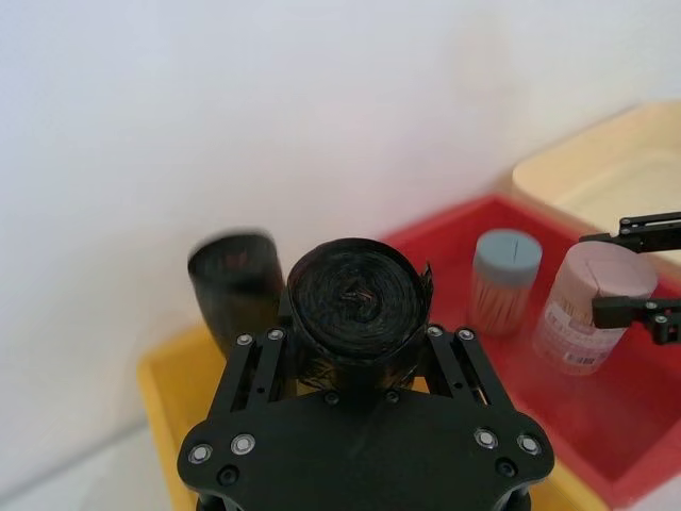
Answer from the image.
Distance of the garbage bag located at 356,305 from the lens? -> 13.3 cm.
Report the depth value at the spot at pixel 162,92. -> 22.3 cm.
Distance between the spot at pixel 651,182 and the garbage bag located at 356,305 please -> 58.3 cm.
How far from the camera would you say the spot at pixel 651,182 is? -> 54.0 cm.
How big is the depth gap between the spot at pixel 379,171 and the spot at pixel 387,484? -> 25.7 cm.
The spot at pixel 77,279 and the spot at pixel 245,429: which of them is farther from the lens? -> The spot at pixel 77,279.
